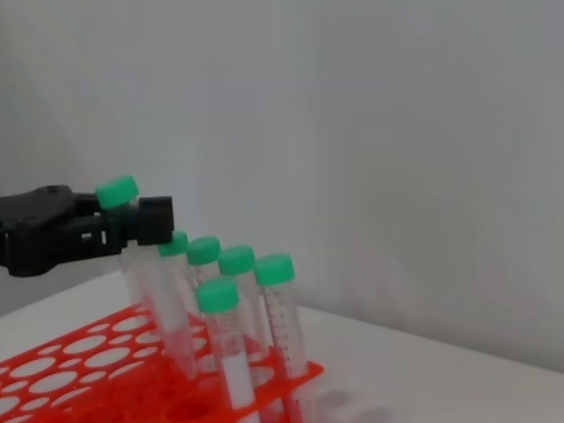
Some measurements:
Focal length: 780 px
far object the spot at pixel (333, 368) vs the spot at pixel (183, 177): spot at pixel (183, 177)
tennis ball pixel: Not in frame
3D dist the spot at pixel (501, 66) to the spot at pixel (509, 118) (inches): 1.3
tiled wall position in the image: No tiled wall in this image
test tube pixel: (136, 263)
